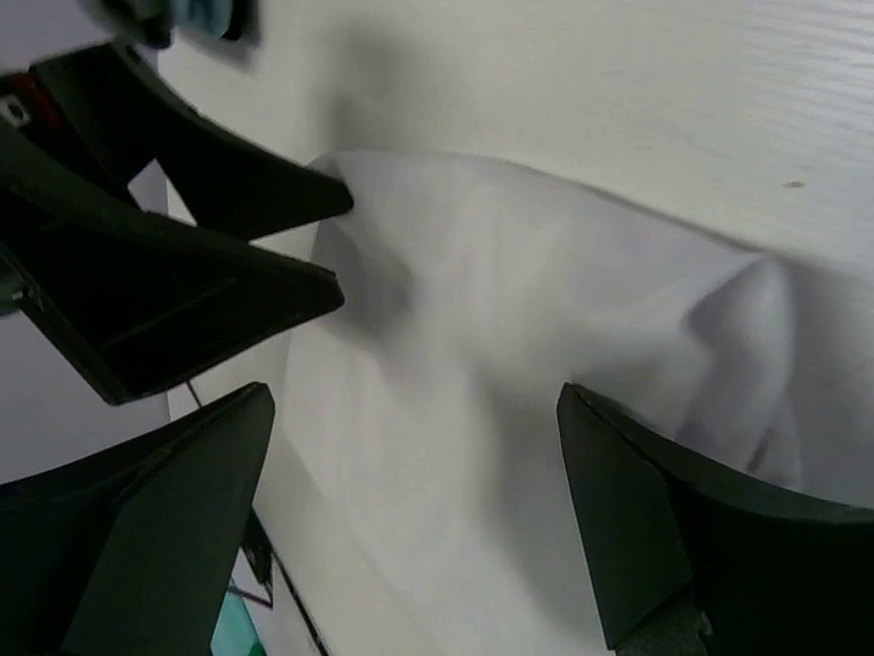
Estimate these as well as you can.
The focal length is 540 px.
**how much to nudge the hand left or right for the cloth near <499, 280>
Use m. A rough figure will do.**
0.03 metres to the right

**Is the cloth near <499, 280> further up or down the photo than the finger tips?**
up

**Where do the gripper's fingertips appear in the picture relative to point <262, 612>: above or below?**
above

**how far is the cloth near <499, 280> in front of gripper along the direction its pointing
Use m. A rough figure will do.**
0.06 metres

